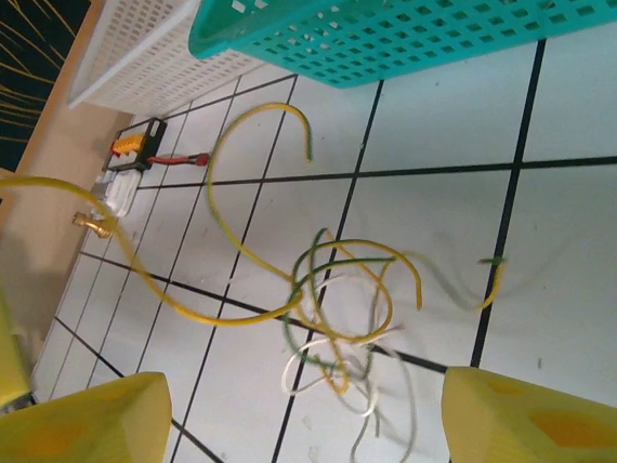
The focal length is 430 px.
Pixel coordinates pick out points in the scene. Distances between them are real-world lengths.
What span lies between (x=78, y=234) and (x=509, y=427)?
747mm

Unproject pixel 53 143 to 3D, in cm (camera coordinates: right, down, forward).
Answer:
(-40.4, -14.0, 66.0)

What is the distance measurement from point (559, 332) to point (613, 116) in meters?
0.094

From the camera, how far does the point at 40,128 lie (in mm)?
648

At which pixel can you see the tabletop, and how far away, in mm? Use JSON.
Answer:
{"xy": [564, 252], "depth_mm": 177}

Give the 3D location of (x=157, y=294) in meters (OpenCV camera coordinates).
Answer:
(-0.138, 0.058, 0.385)

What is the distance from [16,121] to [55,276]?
245 mm

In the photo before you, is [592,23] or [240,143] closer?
[592,23]

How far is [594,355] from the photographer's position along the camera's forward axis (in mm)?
158

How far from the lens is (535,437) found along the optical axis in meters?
0.063

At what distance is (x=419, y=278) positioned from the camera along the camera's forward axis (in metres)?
0.217

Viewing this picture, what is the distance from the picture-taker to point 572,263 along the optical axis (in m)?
0.174

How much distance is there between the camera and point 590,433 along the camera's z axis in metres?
0.068

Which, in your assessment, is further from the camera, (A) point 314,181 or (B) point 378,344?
(A) point 314,181

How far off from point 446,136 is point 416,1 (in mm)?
75

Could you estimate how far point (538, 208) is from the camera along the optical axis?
0.190 metres

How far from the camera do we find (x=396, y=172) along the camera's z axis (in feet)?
0.831
